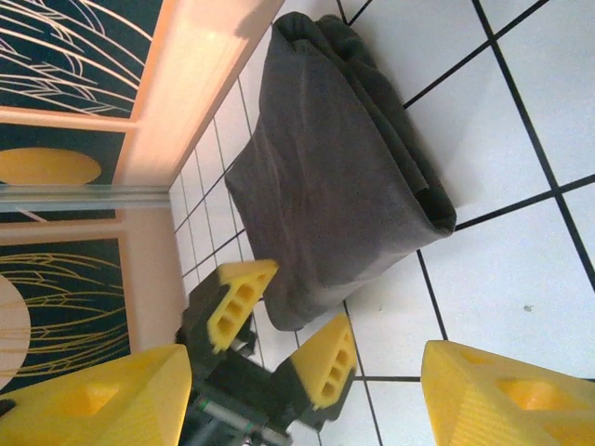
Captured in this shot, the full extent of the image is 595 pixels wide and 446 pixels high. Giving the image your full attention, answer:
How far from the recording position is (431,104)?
258 mm

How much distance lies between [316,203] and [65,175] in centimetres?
61.7

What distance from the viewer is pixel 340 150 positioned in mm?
272

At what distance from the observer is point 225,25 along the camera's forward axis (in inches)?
17.22

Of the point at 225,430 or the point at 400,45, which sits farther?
the point at 400,45

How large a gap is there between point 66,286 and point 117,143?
0.310 m

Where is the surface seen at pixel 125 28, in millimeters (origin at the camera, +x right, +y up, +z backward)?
(-198, 229, -418)

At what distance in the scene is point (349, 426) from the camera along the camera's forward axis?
1.160 ft

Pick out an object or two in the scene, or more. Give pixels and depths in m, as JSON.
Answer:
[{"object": "dark charcoal-grey cloth t-shirt", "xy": [335, 186], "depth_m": 0.280}]

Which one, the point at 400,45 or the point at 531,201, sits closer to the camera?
the point at 531,201

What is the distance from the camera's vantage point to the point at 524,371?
0.071m

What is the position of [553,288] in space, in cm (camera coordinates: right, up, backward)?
(14.2, -3.4, -20.1)

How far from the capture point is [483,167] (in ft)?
0.754

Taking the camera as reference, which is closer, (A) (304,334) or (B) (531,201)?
(B) (531,201)

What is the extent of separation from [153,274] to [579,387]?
2.706 feet

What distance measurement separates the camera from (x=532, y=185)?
20.7cm

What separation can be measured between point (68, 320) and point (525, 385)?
2.662 ft

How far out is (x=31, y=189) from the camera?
707 millimetres
